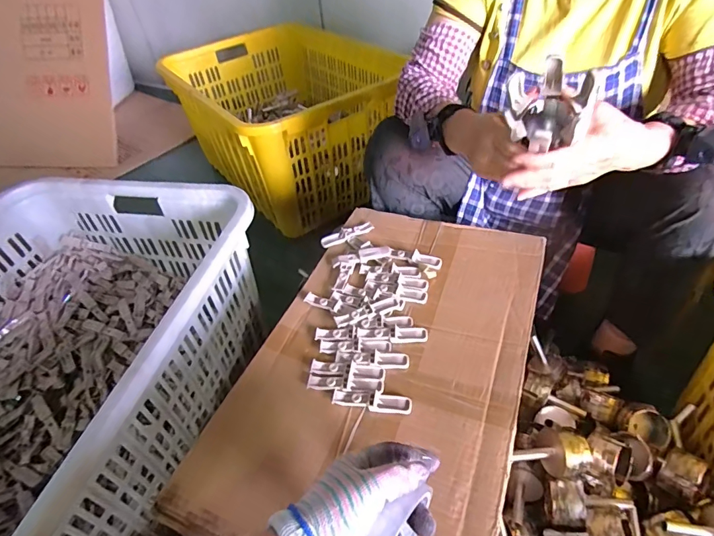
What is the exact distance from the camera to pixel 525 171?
50.8 cm

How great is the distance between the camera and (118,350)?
0.89 metres

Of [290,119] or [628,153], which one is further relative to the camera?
[290,119]

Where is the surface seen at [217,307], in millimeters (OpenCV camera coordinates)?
(-248, 70, 760)

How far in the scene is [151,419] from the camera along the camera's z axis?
0.61m

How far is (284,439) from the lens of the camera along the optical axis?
0.52 m

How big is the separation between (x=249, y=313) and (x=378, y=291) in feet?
1.17

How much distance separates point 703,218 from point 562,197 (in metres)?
0.25

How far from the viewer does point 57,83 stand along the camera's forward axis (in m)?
1.89

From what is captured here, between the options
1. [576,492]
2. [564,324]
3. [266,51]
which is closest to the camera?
[576,492]

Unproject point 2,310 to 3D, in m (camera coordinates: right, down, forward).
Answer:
(-0.771, 0.093, 0.931)

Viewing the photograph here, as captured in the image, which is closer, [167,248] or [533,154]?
[533,154]

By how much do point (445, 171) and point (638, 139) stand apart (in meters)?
0.33

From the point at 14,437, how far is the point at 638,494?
3.570 ft

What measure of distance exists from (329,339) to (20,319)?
0.76 metres

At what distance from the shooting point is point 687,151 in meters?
0.51

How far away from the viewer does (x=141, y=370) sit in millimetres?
545

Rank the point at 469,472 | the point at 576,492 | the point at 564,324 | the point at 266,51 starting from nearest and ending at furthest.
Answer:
the point at 469,472, the point at 576,492, the point at 564,324, the point at 266,51

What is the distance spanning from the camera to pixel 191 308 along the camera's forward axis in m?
0.63

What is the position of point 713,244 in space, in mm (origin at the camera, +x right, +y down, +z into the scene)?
(489, -32, 587)

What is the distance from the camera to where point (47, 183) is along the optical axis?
0.95 metres

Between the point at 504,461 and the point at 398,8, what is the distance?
69.62 inches

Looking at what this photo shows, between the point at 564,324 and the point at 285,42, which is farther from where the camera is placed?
the point at 285,42
